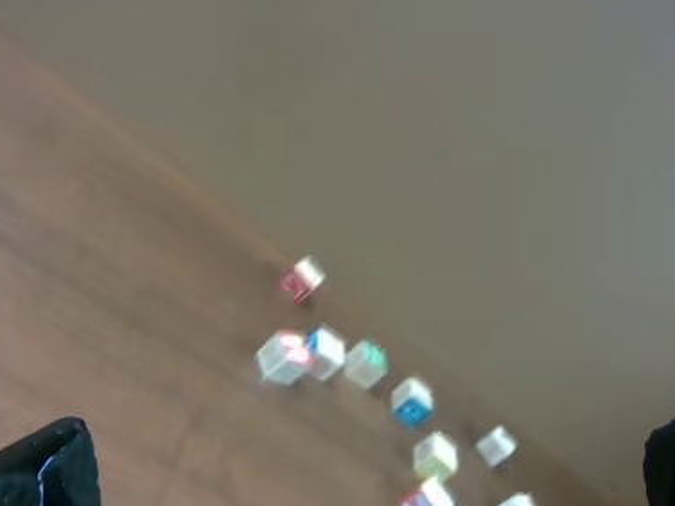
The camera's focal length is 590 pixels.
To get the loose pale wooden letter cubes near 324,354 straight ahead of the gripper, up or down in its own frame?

It's down in the gripper's frame.

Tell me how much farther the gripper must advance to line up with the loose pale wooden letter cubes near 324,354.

34.0 centimeters more.

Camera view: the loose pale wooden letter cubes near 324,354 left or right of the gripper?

The loose pale wooden letter cubes near 324,354? left.

